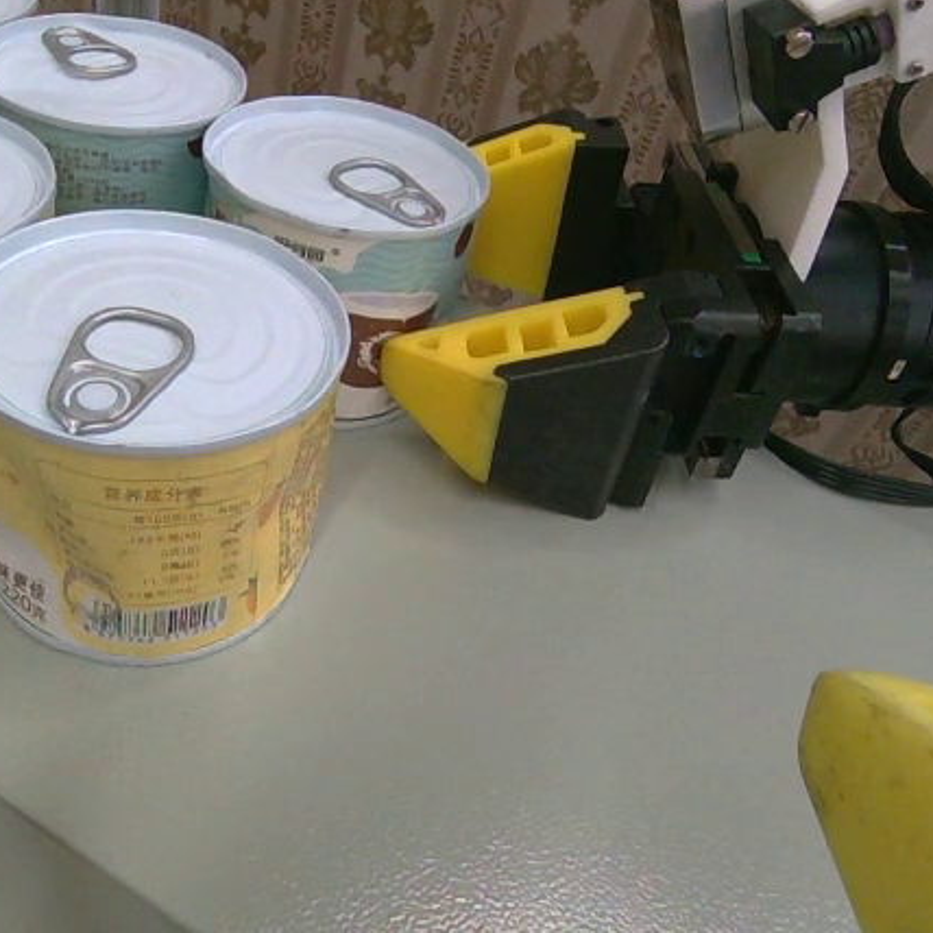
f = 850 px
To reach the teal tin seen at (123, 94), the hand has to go left.
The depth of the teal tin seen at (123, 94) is 23 centimetres.
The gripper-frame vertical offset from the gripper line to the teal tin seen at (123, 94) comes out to 5 centimetres up.
